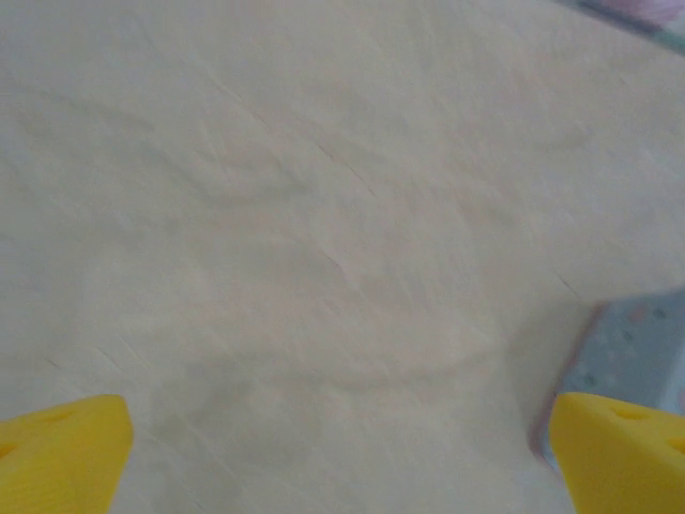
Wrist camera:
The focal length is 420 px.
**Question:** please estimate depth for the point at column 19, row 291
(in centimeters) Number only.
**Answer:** 20.8

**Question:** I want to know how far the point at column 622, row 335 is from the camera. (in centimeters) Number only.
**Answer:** 24.9

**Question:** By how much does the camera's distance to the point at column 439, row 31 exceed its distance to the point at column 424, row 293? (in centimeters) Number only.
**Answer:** 6.0

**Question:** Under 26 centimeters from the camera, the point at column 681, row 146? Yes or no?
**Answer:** No.

